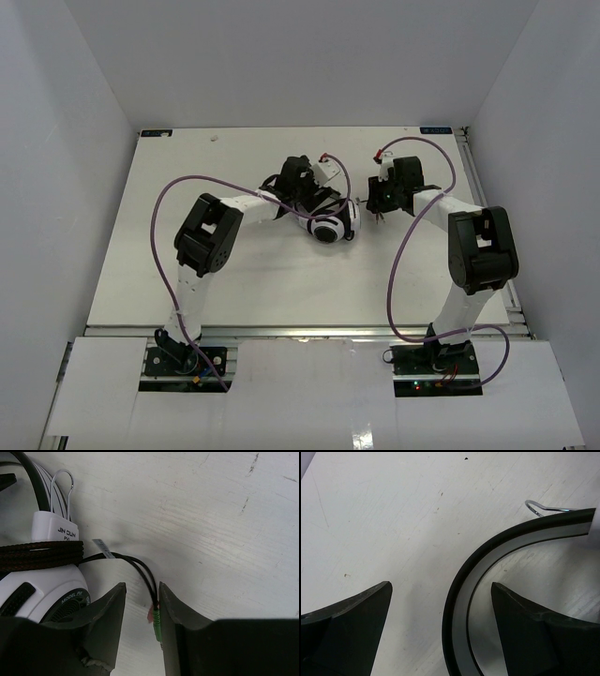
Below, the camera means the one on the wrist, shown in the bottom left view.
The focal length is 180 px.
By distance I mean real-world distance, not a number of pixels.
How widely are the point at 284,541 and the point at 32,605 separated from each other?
20.0cm

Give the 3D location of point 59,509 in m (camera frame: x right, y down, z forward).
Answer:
(-0.076, -0.048, 0.152)

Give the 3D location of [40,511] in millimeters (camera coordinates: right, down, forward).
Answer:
(-79, -40, 131)

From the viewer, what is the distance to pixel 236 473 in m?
0.153

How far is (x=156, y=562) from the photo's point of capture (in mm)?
176

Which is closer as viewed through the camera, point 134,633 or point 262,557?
point 262,557

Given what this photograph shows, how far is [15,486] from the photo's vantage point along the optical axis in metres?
0.188

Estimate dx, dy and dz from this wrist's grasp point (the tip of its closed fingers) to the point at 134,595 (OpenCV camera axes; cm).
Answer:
(-0.9, 1.3, 3.5)

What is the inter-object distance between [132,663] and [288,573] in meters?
0.175

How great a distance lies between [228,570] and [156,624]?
84 millimetres

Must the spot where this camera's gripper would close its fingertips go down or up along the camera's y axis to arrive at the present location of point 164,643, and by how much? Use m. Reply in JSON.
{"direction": "down", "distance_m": 0.031}

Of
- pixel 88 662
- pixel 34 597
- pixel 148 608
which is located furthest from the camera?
pixel 148 608

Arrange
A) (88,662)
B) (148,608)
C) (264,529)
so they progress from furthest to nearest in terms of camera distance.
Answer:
(148,608)
(264,529)
(88,662)

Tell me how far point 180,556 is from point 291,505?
100mm

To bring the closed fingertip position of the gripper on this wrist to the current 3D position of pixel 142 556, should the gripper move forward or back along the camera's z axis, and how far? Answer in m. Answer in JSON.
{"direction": "forward", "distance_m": 0.028}

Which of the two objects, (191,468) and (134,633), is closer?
(191,468)

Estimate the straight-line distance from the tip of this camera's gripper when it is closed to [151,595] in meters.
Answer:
0.033

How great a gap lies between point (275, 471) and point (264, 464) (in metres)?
0.010

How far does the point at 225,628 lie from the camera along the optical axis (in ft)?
0.118

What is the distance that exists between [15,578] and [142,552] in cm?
10.2

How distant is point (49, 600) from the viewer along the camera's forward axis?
0.120 meters

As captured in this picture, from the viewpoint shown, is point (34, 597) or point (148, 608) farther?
point (148, 608)

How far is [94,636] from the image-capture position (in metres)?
0.069

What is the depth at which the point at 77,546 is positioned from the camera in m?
0.152

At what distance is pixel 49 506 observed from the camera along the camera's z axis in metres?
0.141

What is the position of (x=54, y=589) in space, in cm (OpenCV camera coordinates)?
(-6.6, 1.6, 12.5)

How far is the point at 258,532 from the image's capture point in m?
0.157
